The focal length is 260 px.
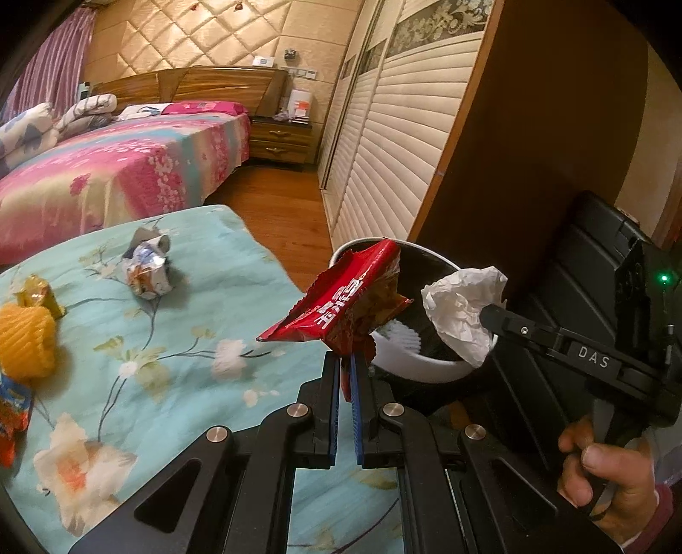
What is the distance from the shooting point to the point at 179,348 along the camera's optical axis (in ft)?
0.574

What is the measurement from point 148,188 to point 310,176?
59.90 inches

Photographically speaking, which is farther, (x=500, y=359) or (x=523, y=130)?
(x=500, y=359)

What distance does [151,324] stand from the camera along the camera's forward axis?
0.181 m

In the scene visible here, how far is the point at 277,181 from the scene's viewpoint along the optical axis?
1.685m

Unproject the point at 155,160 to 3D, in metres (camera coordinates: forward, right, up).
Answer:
(0.559, -0.544, 0.386)

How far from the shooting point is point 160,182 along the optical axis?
23.58 inches

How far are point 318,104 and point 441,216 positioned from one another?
74.20 inches

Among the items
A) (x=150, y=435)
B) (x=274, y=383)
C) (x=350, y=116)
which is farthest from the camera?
(x=350, y=116)

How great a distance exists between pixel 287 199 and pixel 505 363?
1.408 meters

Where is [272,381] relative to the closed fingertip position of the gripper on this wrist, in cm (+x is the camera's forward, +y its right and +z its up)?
(5.1, -5.2, -2.8)

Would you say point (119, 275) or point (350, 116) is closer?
point (119, 275)

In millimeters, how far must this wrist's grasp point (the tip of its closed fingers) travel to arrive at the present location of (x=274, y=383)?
77

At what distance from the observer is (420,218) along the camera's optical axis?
0.413 metres

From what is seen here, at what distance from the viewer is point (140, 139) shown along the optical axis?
0.572 meters

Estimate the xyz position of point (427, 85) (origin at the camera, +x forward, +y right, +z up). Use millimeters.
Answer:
(454, 190, 476)

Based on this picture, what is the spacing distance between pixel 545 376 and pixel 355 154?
0.984m

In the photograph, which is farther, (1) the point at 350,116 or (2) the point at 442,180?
(1) the point at 350,116

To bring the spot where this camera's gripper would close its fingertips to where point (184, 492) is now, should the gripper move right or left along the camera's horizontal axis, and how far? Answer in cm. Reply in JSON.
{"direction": "left", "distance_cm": 4.2}

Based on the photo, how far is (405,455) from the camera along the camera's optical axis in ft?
0.198

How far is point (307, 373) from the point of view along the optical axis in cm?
19.5

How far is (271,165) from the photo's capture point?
1887 mm

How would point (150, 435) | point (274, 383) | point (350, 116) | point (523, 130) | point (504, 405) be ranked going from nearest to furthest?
point (150, 435), point (274, 383), point (523, 130), point (504, 405), point (350, 116)

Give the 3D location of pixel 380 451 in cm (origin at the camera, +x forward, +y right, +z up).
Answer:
(6.5, 1.0, -4.4)

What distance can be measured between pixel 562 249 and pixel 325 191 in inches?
55.94

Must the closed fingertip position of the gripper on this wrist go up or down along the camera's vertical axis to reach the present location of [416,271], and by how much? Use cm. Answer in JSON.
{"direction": "up", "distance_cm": 6.2}

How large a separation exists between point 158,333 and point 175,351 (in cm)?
2.5
